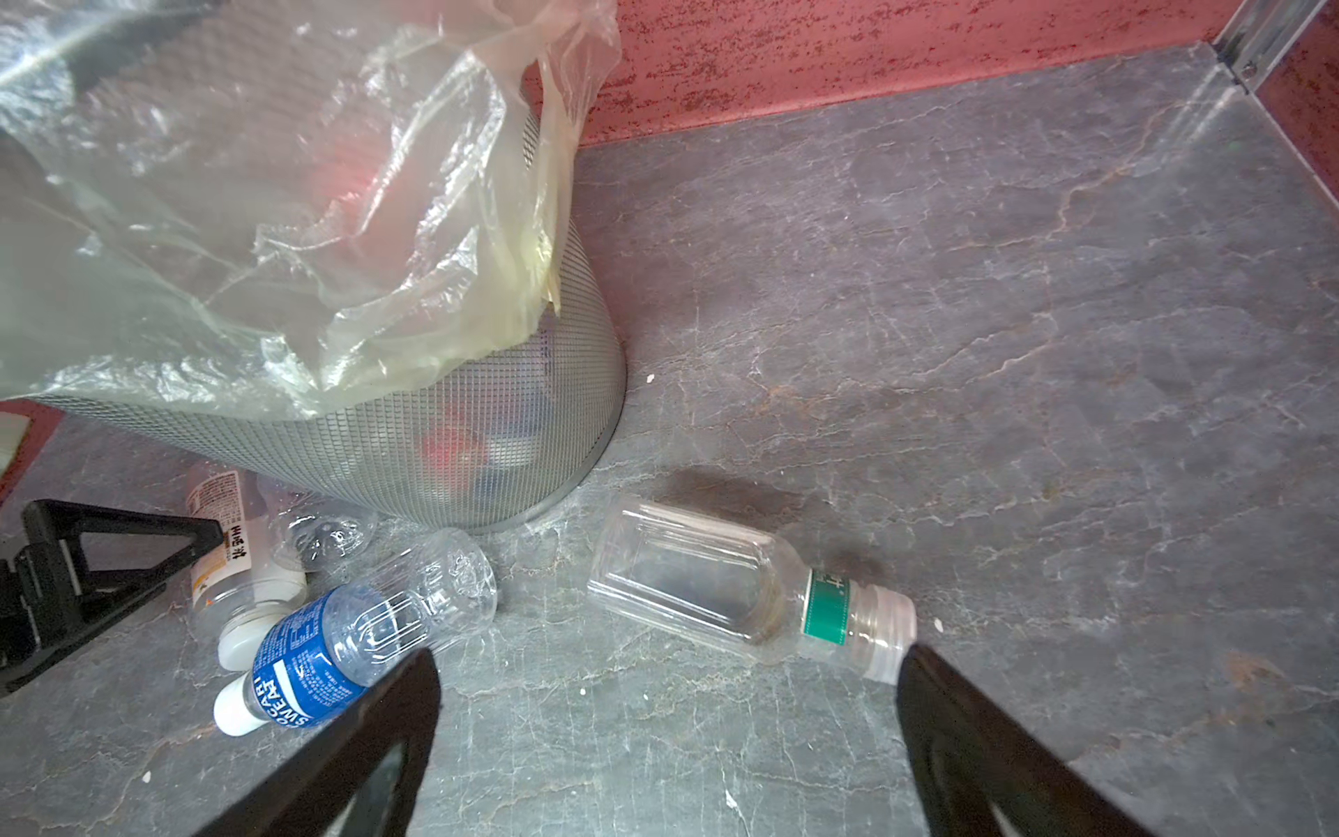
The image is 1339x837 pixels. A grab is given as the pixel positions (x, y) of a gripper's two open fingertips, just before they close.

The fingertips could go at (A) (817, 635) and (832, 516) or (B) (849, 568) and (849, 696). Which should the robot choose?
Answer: B

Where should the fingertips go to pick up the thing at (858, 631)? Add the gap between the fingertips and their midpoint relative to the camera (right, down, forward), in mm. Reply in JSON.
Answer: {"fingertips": [[840, 695], [858, 566]], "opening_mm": 61, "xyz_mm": [99, 109, 247]}

